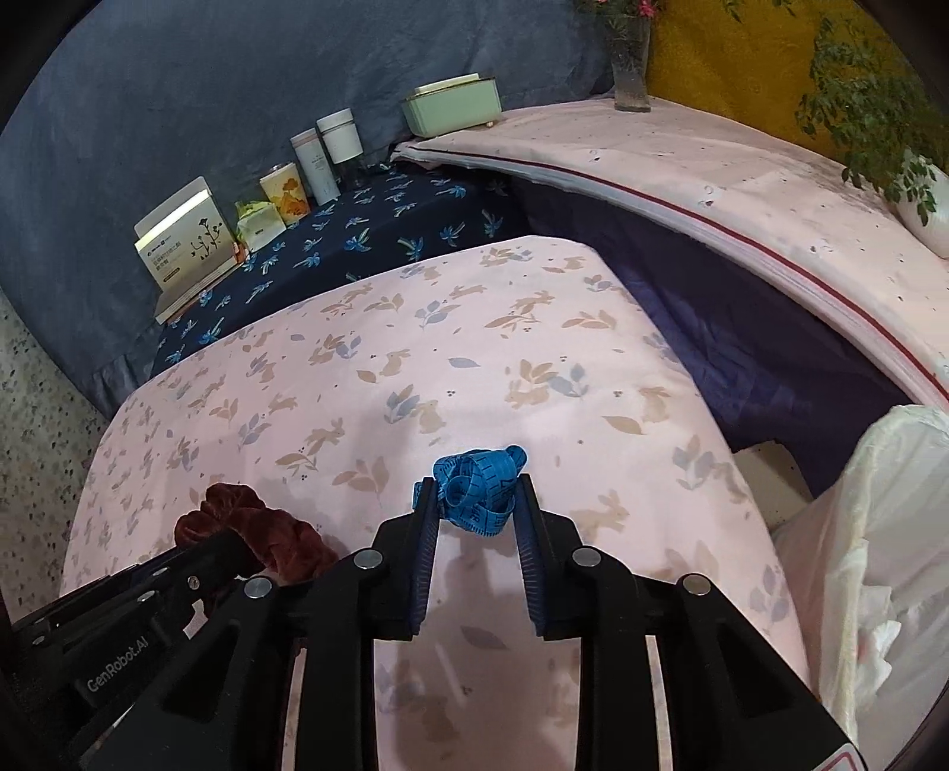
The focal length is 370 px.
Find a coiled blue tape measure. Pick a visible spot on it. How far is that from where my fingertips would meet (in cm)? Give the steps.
Where the fingertips would meet: at (480, 500), depth ≈ 12.9 cm
Coiled blue tape measure: at (475, 480), depth ≈ 11.2 cm
Forward = object depth - fingertip depth = 11.2 - 12.9 = -1.7 cm
Right of the fingertips ≈ -0.1 cm
Down from the fingertips ≈ -1.1 cm
Distance = √(forward² + right² + down²) = √((-1.7)² + (-0.1)² + (-1.1)²) = 2.0 cm
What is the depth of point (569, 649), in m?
0.117
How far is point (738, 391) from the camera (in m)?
0.481
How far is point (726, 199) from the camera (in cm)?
22.9
